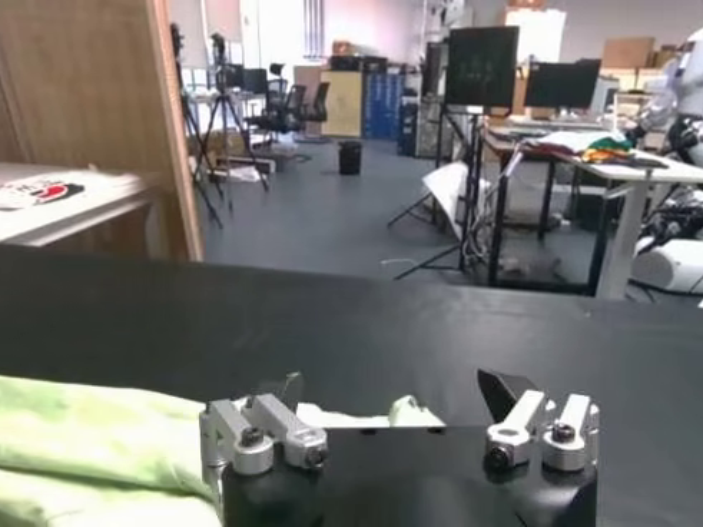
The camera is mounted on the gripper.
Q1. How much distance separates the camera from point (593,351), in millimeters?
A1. 457 mm.

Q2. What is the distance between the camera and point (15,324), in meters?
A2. 0.512 m.

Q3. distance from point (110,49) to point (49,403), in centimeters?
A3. 133.0 cm.

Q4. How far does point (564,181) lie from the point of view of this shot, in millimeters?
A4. 3940 mm.

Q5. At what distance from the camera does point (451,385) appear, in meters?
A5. 0.410 m.

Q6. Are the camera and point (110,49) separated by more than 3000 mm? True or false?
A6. False.

